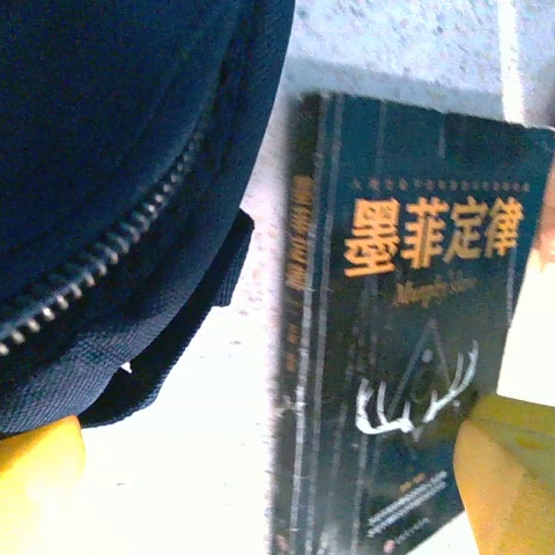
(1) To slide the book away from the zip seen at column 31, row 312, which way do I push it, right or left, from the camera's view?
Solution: right
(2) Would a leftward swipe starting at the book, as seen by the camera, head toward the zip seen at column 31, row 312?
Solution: yes
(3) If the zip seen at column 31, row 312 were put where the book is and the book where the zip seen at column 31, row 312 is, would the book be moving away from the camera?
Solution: no
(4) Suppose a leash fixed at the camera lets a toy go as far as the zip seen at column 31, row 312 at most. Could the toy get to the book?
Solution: no
